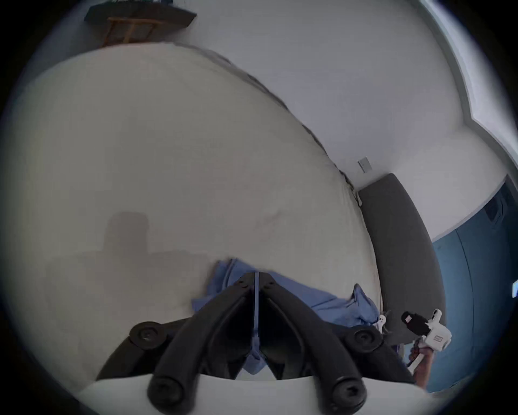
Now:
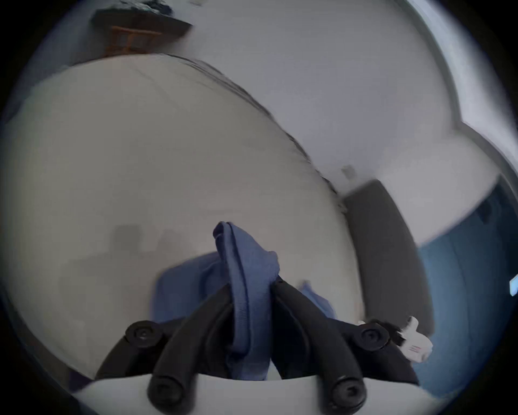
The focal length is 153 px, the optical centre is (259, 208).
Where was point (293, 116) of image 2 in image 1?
[311, 109]
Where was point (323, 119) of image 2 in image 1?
[341, 112]
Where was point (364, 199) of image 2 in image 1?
[379, 193]
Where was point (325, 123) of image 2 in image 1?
[343, 116]
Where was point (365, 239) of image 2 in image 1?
[382, 233]
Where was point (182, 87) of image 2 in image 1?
[207, 77]
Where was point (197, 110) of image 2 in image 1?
[228, 102]
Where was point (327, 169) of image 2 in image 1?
[343, 162]
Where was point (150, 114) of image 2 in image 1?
[184, 105]
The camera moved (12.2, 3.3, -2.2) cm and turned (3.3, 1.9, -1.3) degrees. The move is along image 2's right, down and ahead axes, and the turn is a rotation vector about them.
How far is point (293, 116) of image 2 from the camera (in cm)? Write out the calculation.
In image 1: (311, 109)
Lens distortion: too large to triangulate
Depth ≈ 107.8 cm
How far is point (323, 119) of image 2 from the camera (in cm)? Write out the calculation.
In image 1: (341, 112)
Lens distortion: too large to triangulate
Depth ≈ 104.8 cm
